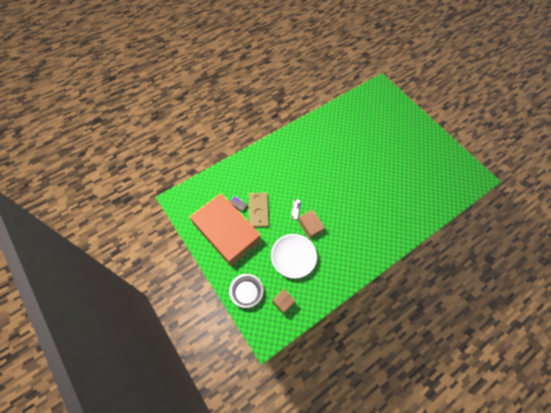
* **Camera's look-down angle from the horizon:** 64°
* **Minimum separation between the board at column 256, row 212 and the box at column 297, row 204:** 7.2 centimetres
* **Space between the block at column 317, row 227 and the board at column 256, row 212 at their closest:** 9.2 centimetres
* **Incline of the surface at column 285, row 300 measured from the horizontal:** 0°
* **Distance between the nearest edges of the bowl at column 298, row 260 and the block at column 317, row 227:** 1.4 centimetres
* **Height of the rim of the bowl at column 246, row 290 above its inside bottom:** 2.5 centimetres
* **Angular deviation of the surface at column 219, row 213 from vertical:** 90°
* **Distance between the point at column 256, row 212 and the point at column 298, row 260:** 19.4 centimetres
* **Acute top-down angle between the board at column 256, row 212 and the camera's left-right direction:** 87°
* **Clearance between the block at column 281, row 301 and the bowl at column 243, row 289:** 3.1 centimetres
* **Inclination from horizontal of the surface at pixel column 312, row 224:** 0°
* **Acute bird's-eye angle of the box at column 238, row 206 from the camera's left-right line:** 33°
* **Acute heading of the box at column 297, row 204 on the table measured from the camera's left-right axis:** 80°
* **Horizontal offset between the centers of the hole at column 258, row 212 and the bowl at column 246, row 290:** 24.1 centimetres
